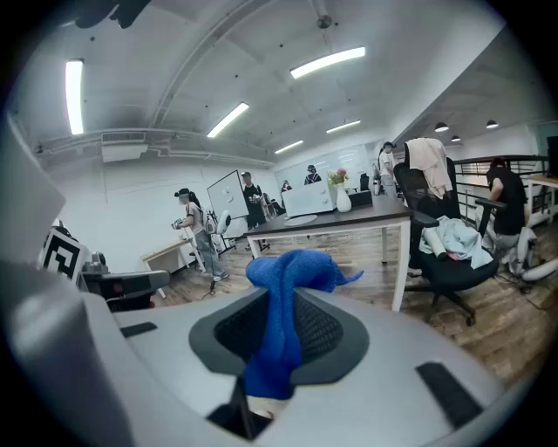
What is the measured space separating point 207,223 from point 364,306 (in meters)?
2.123

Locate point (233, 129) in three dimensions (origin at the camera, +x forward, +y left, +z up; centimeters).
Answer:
(382.4, 163.9, 318.9)

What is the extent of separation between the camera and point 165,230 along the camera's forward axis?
2464 millimetres

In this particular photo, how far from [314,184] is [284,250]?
1784mm

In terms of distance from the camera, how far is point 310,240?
268.9 centimetres

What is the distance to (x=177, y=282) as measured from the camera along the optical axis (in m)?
2.147

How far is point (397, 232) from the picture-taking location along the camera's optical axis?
71.29 inches

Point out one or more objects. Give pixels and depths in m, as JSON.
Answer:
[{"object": "soft blue cloth", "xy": [288, 272], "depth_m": 0.110}]

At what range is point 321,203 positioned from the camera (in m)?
1.035

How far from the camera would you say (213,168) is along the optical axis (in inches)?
151.91

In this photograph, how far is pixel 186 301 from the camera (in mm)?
1511

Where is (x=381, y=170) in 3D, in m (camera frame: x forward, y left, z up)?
(2.365, -2.202, 1.138)

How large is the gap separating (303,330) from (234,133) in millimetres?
5407

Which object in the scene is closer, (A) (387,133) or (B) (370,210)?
(B) (370,210)

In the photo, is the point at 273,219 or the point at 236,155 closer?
the point at 273,219

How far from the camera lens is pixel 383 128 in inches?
140.62

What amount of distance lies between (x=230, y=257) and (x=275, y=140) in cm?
531.9

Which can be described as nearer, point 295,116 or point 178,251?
point 178,251
